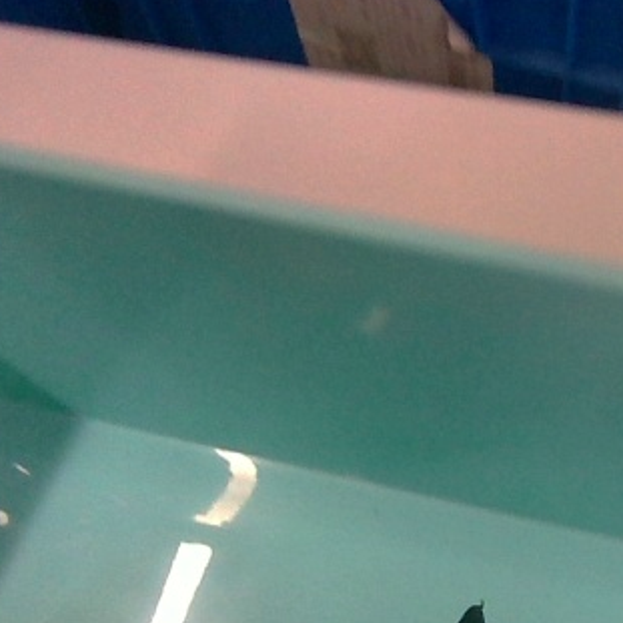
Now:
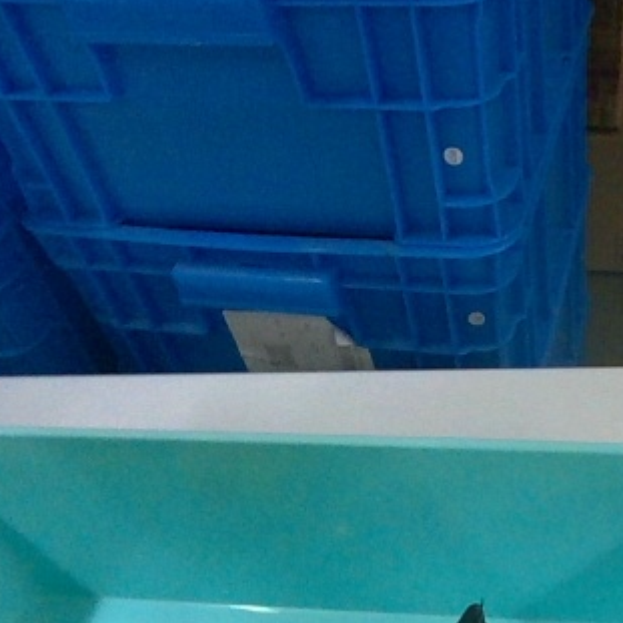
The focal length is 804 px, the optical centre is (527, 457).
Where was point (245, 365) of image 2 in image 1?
[304, 56]
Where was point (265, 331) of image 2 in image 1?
[341, 6]
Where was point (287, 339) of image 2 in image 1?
[372, 25]
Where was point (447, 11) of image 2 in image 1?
out of view
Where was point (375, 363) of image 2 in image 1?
[497, 84]
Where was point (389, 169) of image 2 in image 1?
out of view
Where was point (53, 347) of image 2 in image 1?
out of view
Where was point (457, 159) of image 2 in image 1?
out of view
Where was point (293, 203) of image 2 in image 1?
out of view
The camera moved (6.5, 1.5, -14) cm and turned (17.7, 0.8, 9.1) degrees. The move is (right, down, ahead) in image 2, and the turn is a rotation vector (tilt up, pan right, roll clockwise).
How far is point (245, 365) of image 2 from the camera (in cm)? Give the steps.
Match in image 1: (304, 56)
Lens distortion: small
Corrected for the turn = (304, 56) rotated by (-17.7, -0.8, -9.1) degrees = (275, 367)
Parallax in x = 275 - 245 = 30 px
Pixels from centre = 275 - 527 = -252 px
Depth = (focal length * move right - pixels from centre * move ahead) / parallax = (804 * 6.5 - (-252) * (-14)) / 30 = (5226 - 3528) / 30 = 1698 / 30 = 56.6 cm
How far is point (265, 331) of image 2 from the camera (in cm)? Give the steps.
Match in image 1: (341, 6)
Lens distortion: too large to triangulate
Estimated depth: about 53.4 cm
